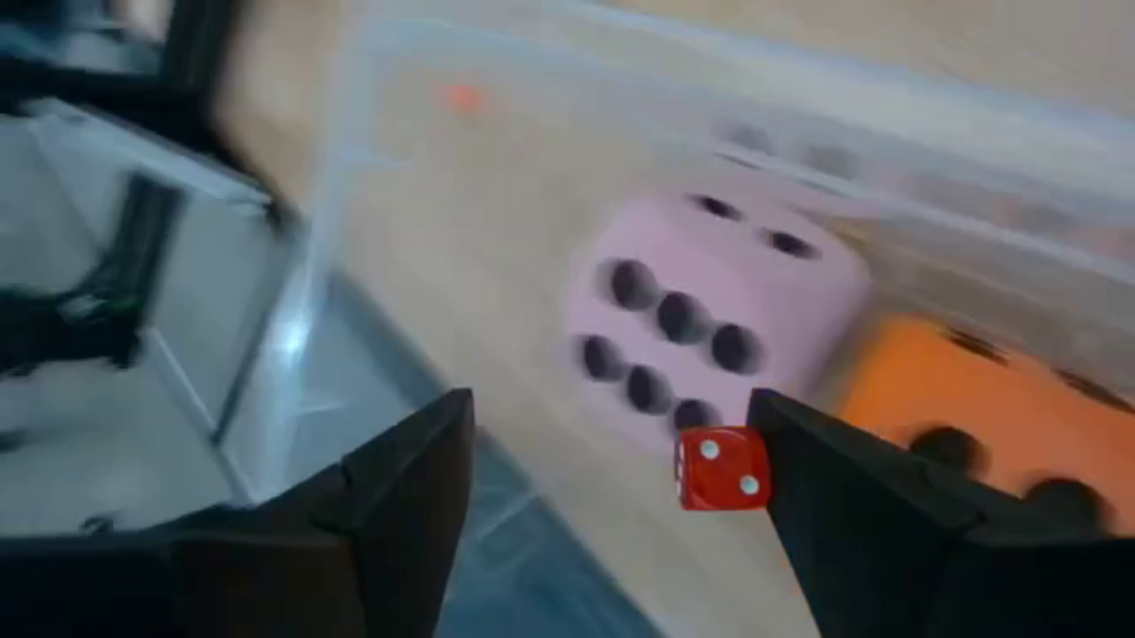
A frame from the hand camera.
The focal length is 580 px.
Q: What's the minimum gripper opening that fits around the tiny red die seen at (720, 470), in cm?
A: approximately 1.5 centimetres
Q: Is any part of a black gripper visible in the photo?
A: Yes, it is visible.
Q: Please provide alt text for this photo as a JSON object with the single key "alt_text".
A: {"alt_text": "A small red die with white pips beside a black gripper finger, with blurred pink and orange objects bearing dark round spots behind it."}
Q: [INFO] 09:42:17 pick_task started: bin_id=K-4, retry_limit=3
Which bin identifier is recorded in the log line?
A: K-4
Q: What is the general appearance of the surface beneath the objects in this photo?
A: The surface is a pale beige colour and appears out of focus.
